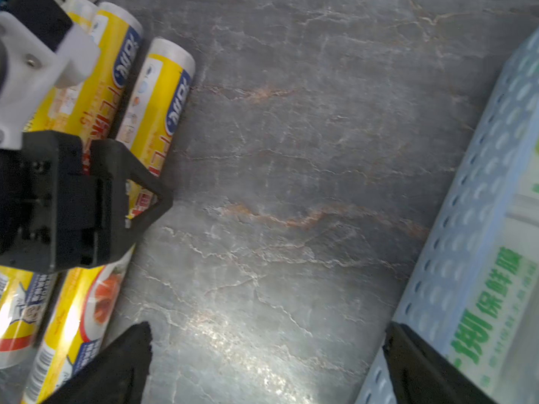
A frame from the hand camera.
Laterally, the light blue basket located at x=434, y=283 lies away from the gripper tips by 9.4 cm to the right.
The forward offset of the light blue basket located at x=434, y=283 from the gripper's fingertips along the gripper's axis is 4.6 cm.
